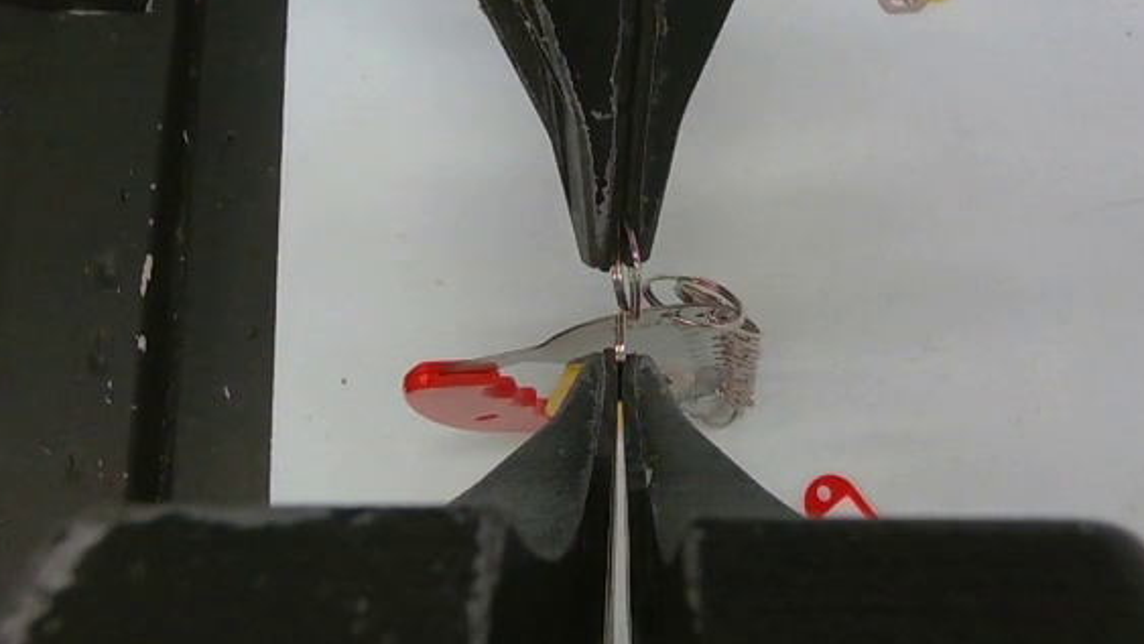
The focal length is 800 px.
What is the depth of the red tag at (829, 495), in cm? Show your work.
Real size ≈ 2.2 cm
Endpoints: (805, 495), (862, 495)
Apparent size = 862 - 805 = 57 px
Distance from the camera = focal length · real size / apparent size = 800 · 2.2 / 57 = 30.9 cm
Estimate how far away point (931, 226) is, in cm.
35.1
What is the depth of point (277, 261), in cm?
29.1
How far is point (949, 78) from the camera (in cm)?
38.1
